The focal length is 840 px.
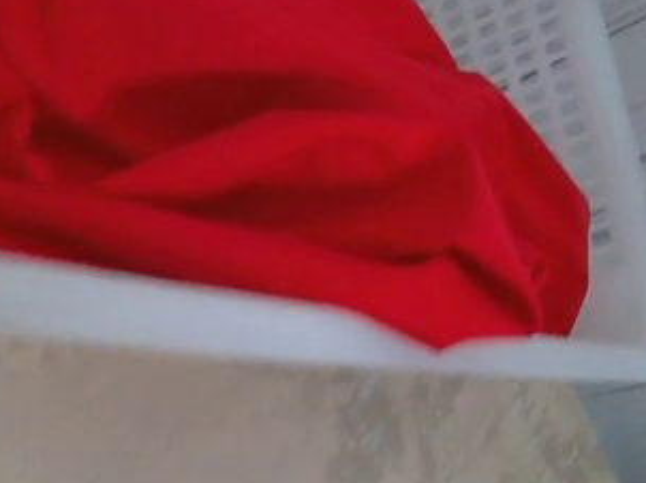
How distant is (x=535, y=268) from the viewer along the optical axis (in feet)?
1.042

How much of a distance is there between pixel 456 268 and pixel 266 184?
5.4cm

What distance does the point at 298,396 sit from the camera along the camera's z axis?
1.078ft

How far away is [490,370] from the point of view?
0.237 m

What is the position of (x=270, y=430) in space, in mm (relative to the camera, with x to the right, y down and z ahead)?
(-20, 71, 312)

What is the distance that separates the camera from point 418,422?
1.249ft

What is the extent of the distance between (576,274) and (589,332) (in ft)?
0.104

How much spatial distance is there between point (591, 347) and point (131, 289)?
18.4 centimetres

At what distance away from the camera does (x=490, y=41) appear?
0.415m

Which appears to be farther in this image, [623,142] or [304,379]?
[623,142]

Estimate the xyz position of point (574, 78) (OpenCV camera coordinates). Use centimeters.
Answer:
(11.1, -7.3, 38.7)

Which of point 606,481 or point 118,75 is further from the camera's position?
point 606,481

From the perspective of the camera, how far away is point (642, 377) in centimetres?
31.5

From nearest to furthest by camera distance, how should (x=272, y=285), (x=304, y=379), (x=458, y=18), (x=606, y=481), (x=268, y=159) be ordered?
1. (x=272, y=285)
2. (x=268, y=159)
3. (x=304, y=379)
4. (x=458, y=18)
5. (x=606, y=481)

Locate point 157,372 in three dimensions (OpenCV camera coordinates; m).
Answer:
(-0.057, 0.045, 0.281)

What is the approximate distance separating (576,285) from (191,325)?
0.690ft

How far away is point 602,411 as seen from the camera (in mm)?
574

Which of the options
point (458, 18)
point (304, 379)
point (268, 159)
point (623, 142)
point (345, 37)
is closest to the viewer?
point (268, 159)

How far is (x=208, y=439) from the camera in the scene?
11.39 inches

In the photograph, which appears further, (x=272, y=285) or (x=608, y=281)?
(x=608, y=281)

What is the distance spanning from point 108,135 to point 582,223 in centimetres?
19.9

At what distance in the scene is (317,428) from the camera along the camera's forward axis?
0.331 meters
